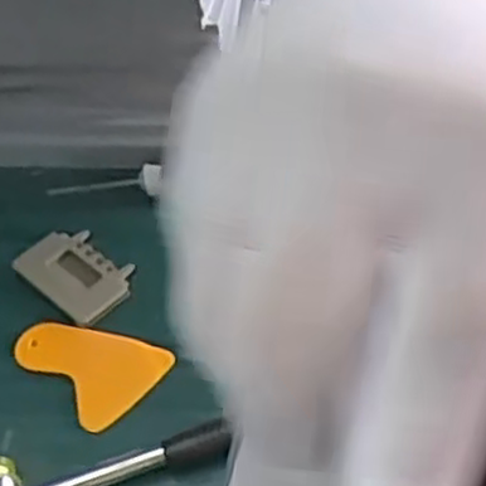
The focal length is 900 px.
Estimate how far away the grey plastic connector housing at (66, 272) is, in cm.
64.1
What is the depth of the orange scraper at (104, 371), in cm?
59.0
